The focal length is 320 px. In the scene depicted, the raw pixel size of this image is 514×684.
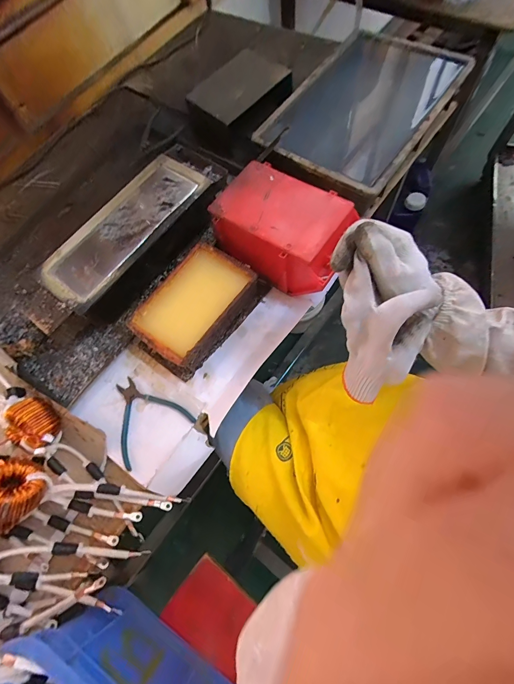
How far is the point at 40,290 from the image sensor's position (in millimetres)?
553

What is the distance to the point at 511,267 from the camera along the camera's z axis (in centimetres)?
121.0

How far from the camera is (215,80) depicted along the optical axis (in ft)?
2.291

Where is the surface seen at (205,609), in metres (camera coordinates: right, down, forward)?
(-0.079, 0.408, 0.488)

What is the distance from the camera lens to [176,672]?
0.430 meters

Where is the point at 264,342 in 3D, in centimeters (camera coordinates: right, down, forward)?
(1.3, 0.0, 54.6)

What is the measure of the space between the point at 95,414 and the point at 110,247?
0.962ft

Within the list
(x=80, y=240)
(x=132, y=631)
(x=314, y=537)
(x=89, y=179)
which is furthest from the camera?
(x=89, y=179)

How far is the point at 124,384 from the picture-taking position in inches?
21.93

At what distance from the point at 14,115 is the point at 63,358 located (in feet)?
2.119

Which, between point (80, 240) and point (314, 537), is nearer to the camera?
point (314, 537)

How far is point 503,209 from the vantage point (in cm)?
135.3

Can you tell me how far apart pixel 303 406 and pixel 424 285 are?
26.5 centimetres

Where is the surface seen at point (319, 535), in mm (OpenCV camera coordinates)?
(79, 245, 404)

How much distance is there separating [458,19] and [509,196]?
29.57 inches

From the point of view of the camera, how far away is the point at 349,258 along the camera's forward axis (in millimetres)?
324

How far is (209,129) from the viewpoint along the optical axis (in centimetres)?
75.5

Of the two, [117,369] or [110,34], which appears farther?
[110,34]

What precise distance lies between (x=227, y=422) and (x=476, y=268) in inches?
55.69

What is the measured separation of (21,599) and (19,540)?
3.05 inches

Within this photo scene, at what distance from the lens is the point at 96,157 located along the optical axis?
0.792 m

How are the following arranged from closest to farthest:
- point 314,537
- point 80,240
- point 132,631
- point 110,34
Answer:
point 314,537, point 132,631, point 80,240, point 110,34
